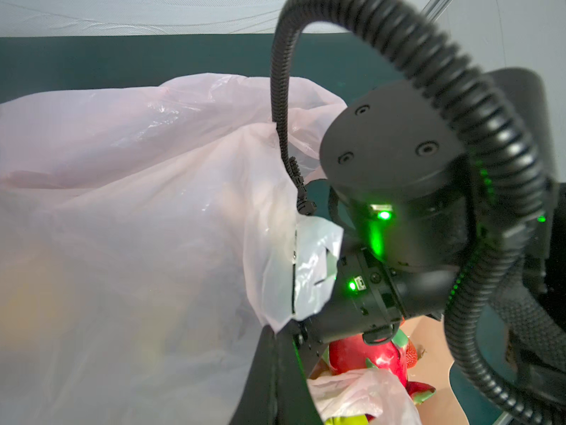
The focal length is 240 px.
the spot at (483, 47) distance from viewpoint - 55.4 centimetres
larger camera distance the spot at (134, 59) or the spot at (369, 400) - the spot at (134, 59)
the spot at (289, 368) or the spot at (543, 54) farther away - the spot at (543, 54)
